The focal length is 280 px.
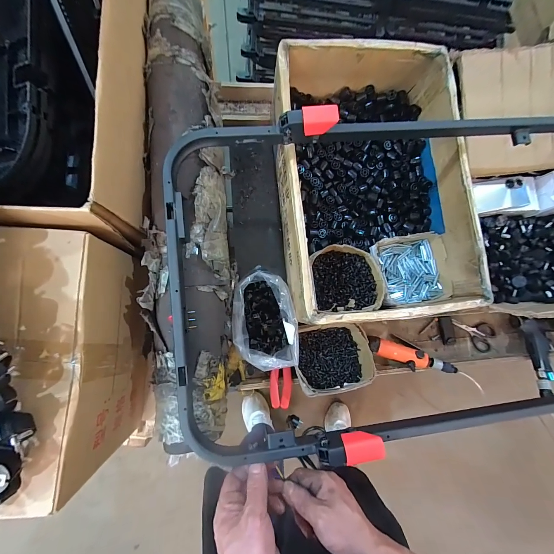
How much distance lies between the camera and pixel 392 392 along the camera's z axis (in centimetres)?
141.6

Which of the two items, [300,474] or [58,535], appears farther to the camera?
[58,535]

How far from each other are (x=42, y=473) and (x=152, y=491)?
124.5cm

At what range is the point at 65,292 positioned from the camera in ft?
1.16

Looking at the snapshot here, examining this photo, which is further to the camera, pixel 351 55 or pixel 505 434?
pixel 505 434

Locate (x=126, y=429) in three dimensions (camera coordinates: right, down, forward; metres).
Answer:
(-0.273, 0.277, 0.503)

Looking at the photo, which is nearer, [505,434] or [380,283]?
[380,283]

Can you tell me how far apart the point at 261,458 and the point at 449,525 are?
1904mm

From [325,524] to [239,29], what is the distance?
6.589 feet

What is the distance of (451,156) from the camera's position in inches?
22.02

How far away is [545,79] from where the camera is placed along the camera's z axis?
62.4 centimetres

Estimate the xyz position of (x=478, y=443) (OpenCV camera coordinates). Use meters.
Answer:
(1.050, 0.871, 1.447)

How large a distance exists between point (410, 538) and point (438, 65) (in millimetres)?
2234

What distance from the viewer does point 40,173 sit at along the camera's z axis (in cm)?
36.6

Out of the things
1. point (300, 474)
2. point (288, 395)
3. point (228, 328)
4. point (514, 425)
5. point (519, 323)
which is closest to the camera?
point (300, 474)

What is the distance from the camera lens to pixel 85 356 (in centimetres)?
35.6

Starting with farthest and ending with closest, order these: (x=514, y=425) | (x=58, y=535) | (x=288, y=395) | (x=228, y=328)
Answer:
(x=514, y=425) → (x=58, y=535) → (x=288, y=395) → (x=228, y=328)

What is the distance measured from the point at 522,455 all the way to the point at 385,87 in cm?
170.9

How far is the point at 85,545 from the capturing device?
1.19m

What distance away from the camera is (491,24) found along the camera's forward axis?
1149mm

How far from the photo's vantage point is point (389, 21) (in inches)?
40.73

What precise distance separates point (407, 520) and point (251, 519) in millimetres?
1919

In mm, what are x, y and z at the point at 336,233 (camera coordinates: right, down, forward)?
(134, -99, 628)
